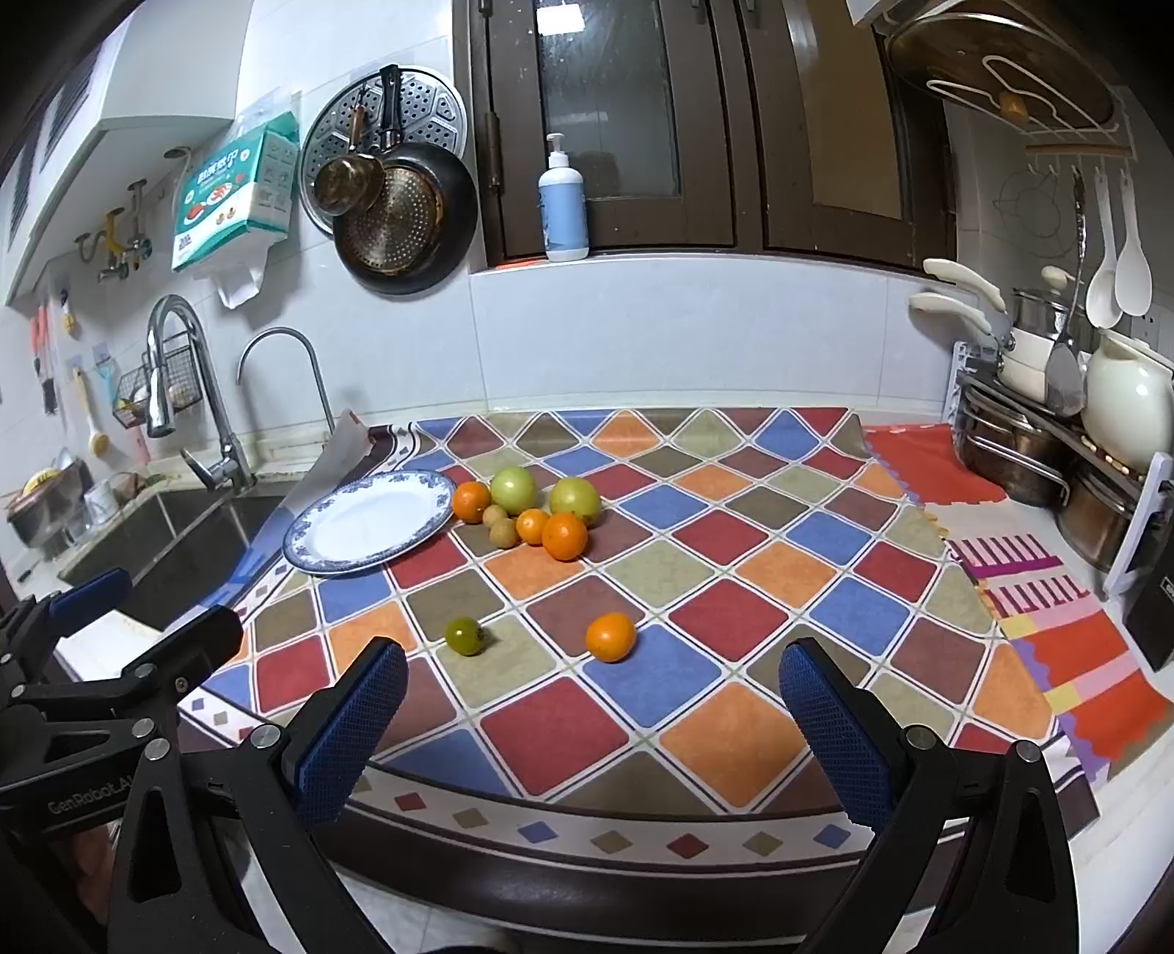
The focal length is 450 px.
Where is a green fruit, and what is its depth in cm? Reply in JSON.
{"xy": [511, 488], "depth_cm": 45.2}
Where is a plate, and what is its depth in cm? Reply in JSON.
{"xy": [381, 514], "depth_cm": 49.4}
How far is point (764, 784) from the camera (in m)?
0.203
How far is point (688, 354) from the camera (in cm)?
58.8
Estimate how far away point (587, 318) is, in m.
0.575
